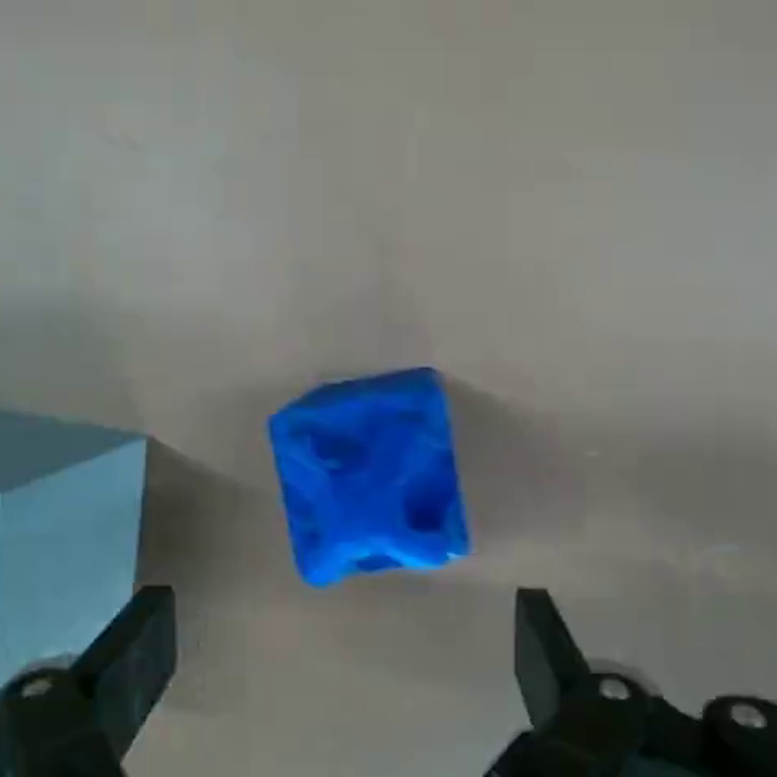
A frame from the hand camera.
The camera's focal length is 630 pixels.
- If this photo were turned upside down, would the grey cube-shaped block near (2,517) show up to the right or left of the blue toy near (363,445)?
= right
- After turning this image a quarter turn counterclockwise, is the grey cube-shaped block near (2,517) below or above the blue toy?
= below
